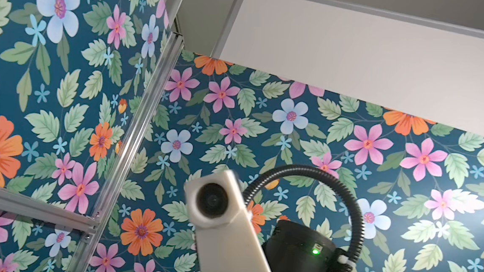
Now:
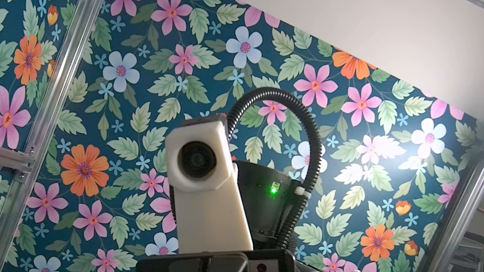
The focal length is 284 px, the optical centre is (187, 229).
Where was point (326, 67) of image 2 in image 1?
[378, 126]
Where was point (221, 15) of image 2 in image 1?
[267, 91]
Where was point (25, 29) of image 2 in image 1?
[100, 118]
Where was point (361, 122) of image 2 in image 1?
[426, 176]
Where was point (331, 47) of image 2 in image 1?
[381, 108]
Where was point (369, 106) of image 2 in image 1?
[432, 160]
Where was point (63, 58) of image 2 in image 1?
[129, 138]
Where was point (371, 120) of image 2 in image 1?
[437, 174]
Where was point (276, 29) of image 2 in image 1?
[321, 97]
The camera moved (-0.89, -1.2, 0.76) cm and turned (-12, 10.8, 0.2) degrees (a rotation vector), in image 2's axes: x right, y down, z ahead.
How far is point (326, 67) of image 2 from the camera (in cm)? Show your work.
Same point in image 1: (378, 126)
Lens distortion: small, but non-square pixels can throw off triangulation
Depth ~ 69.5 cm
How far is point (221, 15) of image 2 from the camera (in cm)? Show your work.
Same point in image 1: (267, 91)
Lens distortion: small, but non-square pixels can throw off triangulation
Depth ~ 68.3 cm
